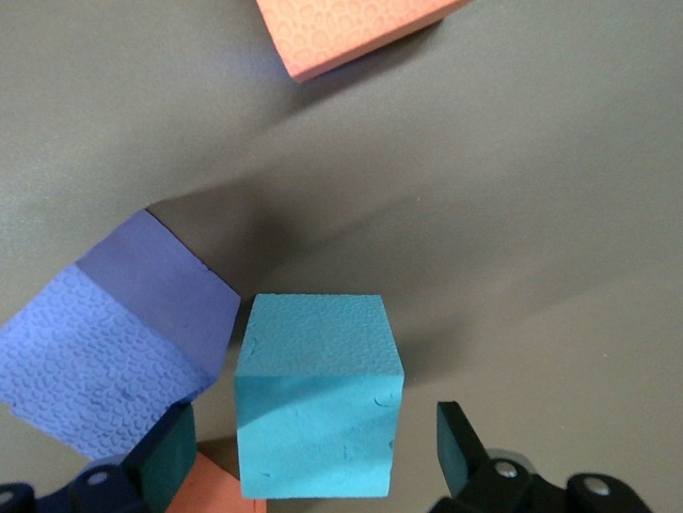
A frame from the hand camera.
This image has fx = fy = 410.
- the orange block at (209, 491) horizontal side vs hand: Left
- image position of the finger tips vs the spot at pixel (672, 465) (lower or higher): Higher
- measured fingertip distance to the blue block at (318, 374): 31 millimeters
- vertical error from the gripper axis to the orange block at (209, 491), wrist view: 69 millimeters down
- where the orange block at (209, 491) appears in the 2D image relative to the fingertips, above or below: Below
